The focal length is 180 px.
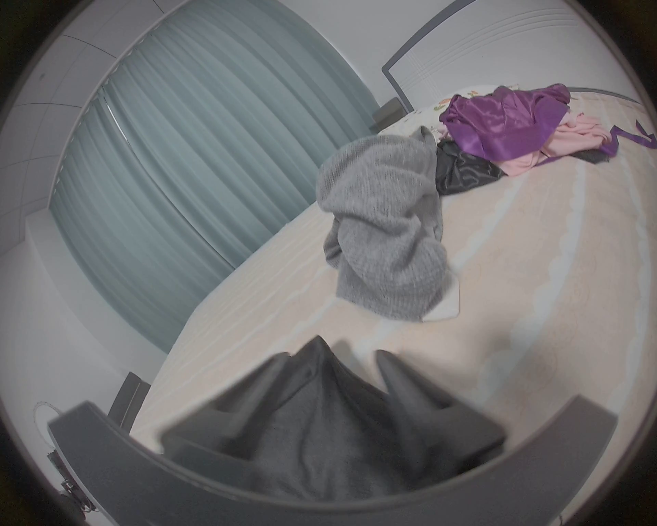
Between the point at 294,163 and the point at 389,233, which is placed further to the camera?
the point at 294,163

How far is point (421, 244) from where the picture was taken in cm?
10.5

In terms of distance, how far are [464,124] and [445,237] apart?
179 millimetres

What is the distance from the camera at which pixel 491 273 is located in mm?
103

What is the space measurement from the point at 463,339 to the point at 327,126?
57.42 inches

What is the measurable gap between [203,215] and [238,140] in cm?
60.6

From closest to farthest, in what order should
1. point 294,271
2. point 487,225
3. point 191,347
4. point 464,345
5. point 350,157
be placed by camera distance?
point 464,345 < point 487,225 < point 350,157 < point 294,271 < point 191,347

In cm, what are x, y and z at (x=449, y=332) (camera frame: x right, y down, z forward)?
(7.9, 4.5, 9.7)

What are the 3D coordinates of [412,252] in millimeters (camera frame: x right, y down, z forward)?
(53, -6, 104)

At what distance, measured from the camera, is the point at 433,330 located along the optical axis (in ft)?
0.345

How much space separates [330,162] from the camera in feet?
0.660

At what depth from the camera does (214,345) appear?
334 mm

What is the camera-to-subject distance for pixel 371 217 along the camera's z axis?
0.122m

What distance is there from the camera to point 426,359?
0.095 meters

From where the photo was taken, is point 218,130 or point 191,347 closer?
point 191,347

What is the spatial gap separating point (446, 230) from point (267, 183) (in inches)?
49.37

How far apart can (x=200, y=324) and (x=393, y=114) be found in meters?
1.652

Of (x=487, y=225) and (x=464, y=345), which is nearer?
(x=464, y=345)

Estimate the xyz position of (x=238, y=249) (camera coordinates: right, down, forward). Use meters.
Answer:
(-0.691, -0.102, 1.271)

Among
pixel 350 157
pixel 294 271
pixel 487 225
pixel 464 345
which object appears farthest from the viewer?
pixel 294 271

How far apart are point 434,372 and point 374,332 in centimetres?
5.7

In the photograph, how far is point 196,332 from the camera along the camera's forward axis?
21.26 inches

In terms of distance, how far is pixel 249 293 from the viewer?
17.17 inches
